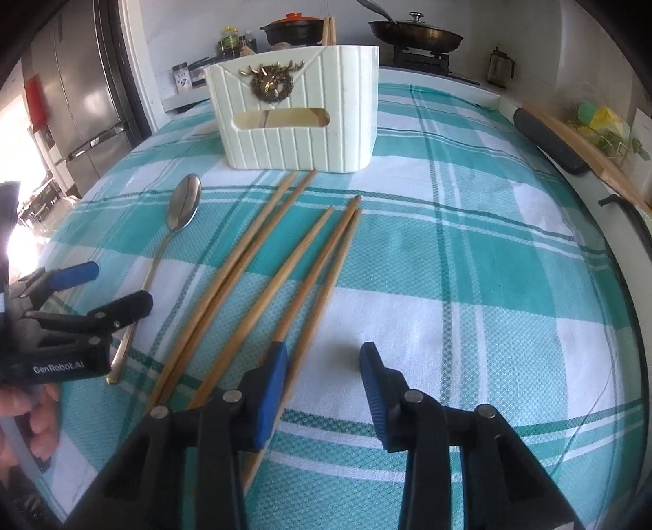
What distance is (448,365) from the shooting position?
0.385 ft

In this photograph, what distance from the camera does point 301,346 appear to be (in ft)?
0.422

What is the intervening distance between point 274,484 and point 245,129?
0.278 meters

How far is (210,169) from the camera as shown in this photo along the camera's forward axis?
258 millimetres

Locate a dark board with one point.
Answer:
[549, 138]

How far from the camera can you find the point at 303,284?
15.2cm

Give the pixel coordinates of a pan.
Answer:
[415, 30]

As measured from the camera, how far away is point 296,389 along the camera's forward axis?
0.117 meters

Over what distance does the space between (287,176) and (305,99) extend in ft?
0.253

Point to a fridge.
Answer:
[82,82]

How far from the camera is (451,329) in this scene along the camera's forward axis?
129mm

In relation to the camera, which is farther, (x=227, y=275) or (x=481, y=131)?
(x=481, y=131)

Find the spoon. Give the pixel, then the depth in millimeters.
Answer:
(183,203), 197 millimeters

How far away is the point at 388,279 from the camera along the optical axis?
152 millimetres

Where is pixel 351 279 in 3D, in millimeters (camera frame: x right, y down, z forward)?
(18, -2, 154)

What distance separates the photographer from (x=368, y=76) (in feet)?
0.500

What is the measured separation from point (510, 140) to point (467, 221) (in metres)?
0.336

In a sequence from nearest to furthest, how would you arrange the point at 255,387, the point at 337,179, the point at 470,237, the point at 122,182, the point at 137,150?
the point at 255,387 → the point at 470,237 → the point at 337,179 → the point at 122,182 → the point at 137,150

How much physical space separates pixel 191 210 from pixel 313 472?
0.219 meters

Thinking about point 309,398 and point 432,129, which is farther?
point 432,129

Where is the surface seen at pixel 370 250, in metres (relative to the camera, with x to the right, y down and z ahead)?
(0.033, -0.022, 0.167)
